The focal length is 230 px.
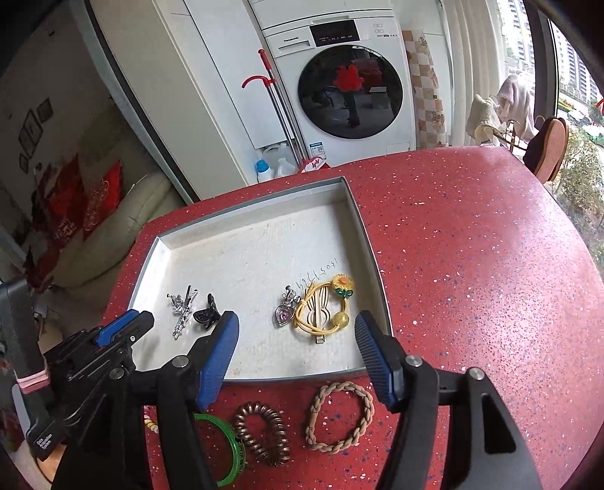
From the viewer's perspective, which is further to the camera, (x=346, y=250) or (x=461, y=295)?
(x=346, y=250)

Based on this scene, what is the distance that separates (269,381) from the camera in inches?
5.84

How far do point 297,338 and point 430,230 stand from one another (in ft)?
0.575

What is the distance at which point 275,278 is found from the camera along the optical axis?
0.781ft

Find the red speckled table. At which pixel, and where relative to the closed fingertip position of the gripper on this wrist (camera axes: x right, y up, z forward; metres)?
(471, 264), offset (0.170, 0.030, 0.049)

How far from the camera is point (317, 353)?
178 mm

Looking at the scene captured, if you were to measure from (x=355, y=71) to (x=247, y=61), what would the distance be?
48.7cm

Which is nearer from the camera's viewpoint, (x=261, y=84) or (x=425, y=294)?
(x=425, y=294)

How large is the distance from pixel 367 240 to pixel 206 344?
15.3cm

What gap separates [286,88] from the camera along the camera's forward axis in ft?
2.767

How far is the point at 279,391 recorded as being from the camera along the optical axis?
0.169 metres

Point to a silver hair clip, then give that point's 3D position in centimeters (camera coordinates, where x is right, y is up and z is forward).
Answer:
(184, 308), at (-13.0, -6.0, 24.4)

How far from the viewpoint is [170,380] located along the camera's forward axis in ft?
0.203

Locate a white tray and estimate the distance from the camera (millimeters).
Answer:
[364,241], 203 millimeters

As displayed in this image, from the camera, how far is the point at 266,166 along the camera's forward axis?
1.097 meters

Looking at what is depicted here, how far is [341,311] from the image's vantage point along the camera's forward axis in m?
0.193

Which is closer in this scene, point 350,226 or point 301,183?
point 350,226

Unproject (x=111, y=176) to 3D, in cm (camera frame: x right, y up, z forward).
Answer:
(-107.7, 47.6, 97.6)

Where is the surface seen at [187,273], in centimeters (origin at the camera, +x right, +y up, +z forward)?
(-14.6, -2.2, 29.0)

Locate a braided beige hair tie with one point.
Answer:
(341, 414)

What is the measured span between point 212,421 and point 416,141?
1430 mm

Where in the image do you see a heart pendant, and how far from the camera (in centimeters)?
(285, 313), 20.4 centimeters

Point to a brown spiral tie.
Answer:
[261, 433]
